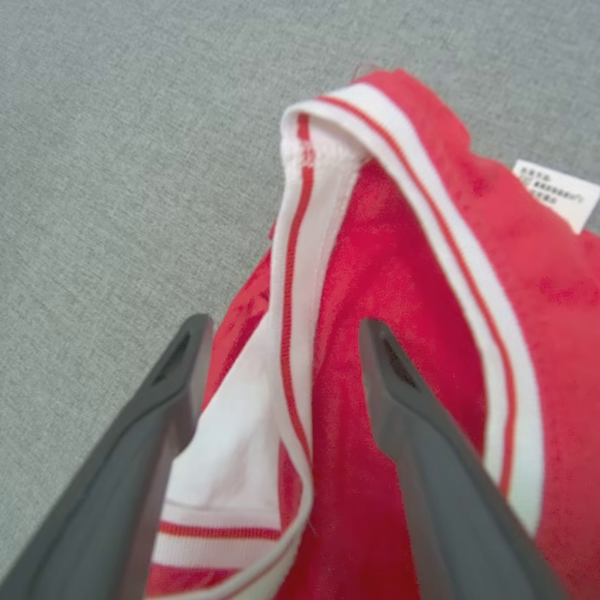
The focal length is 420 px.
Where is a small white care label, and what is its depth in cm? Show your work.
Pixel: (568, 194)
Opposite edges: (513, 169), (592, 211)
Size in the image = sqrt((592 - 513)^2 + (211 - 169)^2) = 89 px
Actual size: about 2.8 cm
Distance = focal length * actual size / size in the image = 420 * 2.8 / 89 = 13.2 cm
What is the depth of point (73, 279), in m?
0.179
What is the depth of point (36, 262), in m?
0.187
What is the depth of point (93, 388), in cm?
16.7
